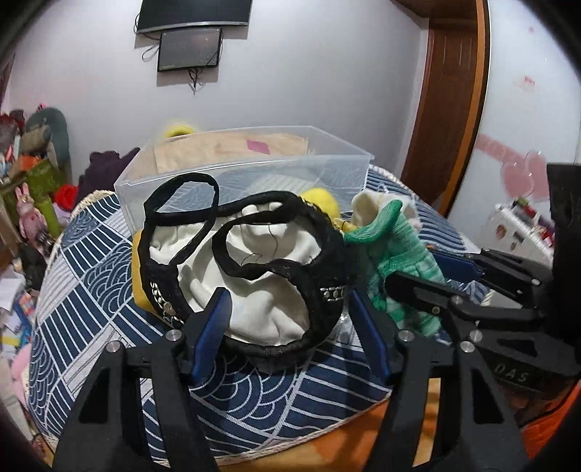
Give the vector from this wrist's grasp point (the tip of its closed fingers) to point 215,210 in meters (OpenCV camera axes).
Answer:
(-0.046, -0.050, 0.002)

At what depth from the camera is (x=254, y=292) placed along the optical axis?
112 millimetres

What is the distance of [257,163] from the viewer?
0.585 ft

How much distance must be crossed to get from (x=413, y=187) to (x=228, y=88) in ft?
6.418

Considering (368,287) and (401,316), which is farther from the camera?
(368,287)

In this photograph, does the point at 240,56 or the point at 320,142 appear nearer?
the point at 320,142

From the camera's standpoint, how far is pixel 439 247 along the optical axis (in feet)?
0.702

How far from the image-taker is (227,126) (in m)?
1.375

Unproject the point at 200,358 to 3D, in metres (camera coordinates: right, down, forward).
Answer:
(-0.032, 0.043, 0.064)

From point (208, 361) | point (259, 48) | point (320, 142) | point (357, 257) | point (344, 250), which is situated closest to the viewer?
point (208, 361)

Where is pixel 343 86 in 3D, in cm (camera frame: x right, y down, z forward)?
(42.1, -118.7, 147.4)

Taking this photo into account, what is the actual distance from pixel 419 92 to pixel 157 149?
243.2cm

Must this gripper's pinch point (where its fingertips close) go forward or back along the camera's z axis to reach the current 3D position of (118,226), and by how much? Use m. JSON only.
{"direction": "forward", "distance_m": 0.084}

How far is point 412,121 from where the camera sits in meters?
1.851

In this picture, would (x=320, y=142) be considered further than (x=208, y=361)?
Yes

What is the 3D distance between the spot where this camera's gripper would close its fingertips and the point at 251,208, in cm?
5.7

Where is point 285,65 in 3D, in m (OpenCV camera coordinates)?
(-0.036, -1.186, 1.233)

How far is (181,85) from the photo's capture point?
42.07 inches

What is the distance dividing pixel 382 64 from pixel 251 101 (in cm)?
123.3

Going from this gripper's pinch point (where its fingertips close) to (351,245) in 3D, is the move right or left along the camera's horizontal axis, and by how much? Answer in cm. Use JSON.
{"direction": "right", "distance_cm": 3.6}

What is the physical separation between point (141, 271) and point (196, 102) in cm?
149.5

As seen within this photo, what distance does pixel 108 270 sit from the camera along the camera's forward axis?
16.1 cm

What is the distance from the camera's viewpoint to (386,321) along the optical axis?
8.1 cm

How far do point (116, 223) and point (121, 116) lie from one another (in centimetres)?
140.8

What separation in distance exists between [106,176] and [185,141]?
0.509 meters

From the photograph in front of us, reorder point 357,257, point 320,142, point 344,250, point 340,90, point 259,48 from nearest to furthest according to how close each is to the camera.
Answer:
point 344,250
point 357,257
point 320,142
point 259,48
point 340,90

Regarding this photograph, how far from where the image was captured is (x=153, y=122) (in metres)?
1.131
